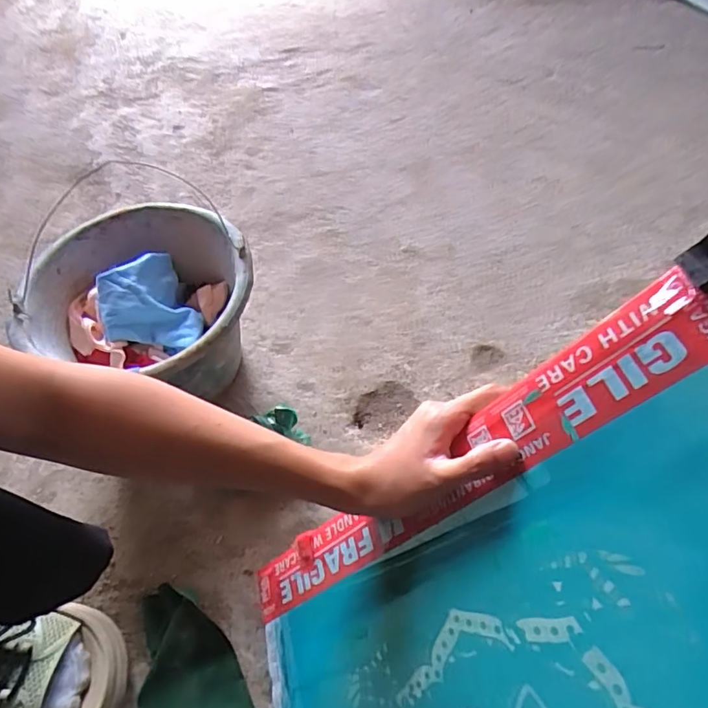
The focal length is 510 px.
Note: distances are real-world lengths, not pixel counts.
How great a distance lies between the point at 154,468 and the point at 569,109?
99.8cm

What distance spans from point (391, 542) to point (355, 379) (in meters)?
0.296

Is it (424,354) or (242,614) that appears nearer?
(242,614)

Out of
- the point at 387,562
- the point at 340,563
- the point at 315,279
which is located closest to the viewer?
the point at 387,562

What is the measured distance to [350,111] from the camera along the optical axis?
95.0cm

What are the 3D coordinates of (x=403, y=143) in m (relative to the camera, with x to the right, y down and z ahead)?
(0.088, -0.377, 0.906)

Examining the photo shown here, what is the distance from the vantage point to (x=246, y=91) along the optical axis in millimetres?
1008

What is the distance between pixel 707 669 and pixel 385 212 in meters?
0.700

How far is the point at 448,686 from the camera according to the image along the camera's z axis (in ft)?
0.999

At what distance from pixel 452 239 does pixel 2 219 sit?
2.420 feet

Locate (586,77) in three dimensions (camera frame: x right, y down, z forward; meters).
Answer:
(0.476, -0.568, 1.045)

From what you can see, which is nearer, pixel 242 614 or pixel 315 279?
pixel 242 614

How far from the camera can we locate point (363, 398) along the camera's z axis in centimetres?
62.0

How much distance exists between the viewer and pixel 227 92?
101.2cm

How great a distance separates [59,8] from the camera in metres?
1.332

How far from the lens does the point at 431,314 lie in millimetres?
693

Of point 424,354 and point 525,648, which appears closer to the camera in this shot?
point 525,648

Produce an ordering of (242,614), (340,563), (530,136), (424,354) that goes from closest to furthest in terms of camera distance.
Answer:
(340,563)
(242,614)
(424,354)
(530,136)

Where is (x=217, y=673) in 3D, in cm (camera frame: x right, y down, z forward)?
(-12.2, 28.4, 45.7)

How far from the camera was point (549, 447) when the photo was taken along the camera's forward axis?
280mm

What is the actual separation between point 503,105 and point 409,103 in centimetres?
18.4

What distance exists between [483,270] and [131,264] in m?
0.470

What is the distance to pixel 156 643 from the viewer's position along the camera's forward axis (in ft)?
1.572
